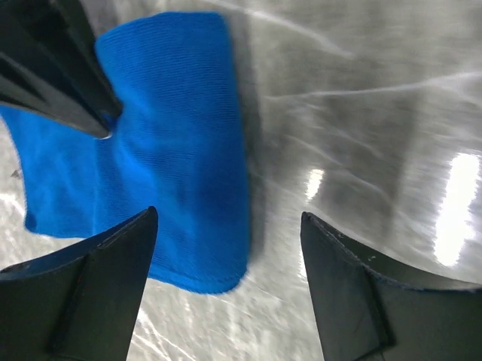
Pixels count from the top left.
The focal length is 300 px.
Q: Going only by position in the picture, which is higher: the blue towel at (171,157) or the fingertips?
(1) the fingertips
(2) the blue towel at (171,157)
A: 2
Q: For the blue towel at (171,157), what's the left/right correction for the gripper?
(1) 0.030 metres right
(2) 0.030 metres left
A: 2
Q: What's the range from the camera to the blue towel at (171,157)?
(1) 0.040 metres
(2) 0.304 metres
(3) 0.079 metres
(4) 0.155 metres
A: 4
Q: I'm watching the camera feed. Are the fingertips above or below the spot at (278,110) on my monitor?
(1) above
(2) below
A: 2
